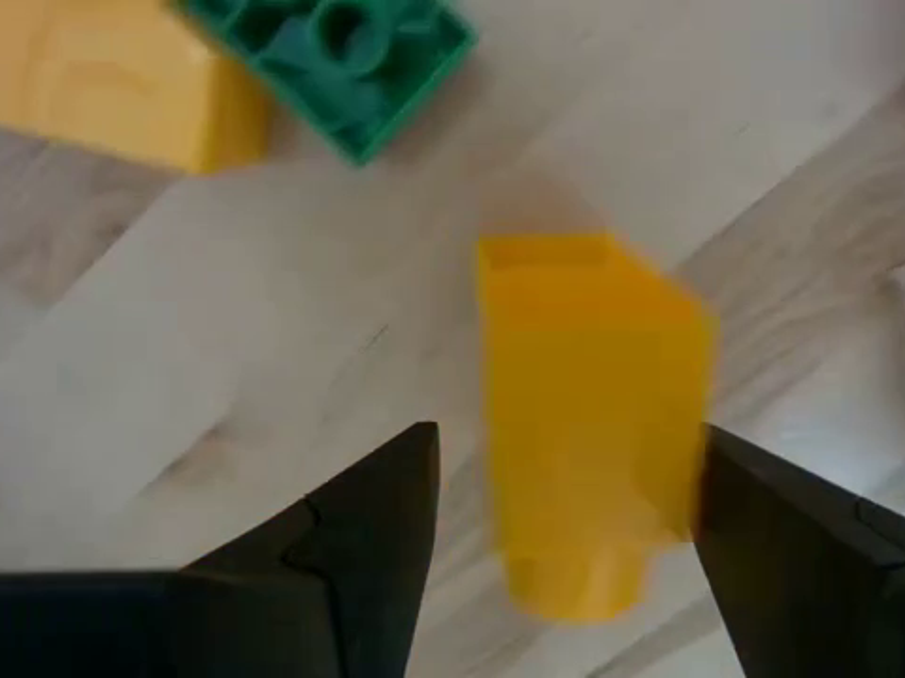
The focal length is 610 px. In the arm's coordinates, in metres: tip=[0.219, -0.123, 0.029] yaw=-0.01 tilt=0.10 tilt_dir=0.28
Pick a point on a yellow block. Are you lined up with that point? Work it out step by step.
Yellow block: pixel (598, 332)
Spot straight below the gripper: (569, 451)
Gap right in the image ≈ 0.000 m
Gap up in the image ≈ 0.029 m
Image right, in the arm's axes = (cos(yaw), sin(yaw)) = (cos(-0.01), sin(-0.01)) = (1.000, -0.010)
Image up, in the arm's axes = (-sin(yaw), cos(yaw)) = (0.010, 1.000)
Move = gap right × image right + gap up × image up = 0.000 × (1.000, -0.010) + 0.029 × (0.010, 1.000) = (0.000, 0.029) m
Goal = tip + move = (0.219, -0.123) + (0.000, 0.029) = (0.219, -0.094) m
Length of the move = √(0.000² + 0.029²) = 0.029 m
Lined up (within 0.02 m)? 0.029 ≥ 0.02, so no
